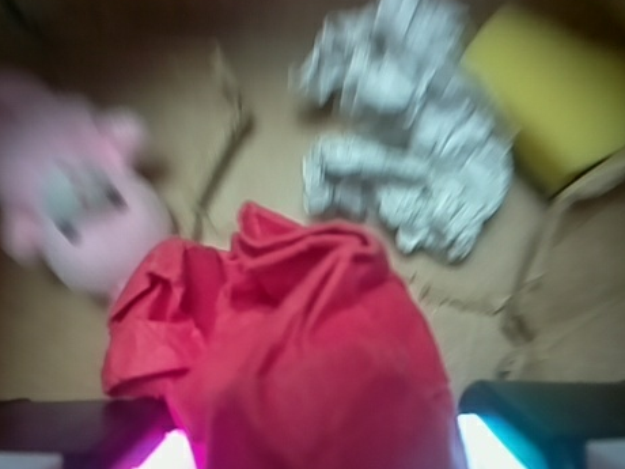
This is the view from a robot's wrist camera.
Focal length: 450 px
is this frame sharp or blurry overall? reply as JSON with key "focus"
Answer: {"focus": "blurry"}
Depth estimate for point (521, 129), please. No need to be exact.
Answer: 13 centimeters
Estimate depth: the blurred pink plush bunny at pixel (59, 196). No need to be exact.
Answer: 11 centimeters
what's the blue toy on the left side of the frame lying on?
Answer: The toy on the left is pink, not blue, and it's lying on a brown surface.
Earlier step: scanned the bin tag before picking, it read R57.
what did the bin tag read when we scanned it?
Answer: It read R57
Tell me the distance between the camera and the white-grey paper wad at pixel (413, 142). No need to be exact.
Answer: 13 centimeters
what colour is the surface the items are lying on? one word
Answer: Brown
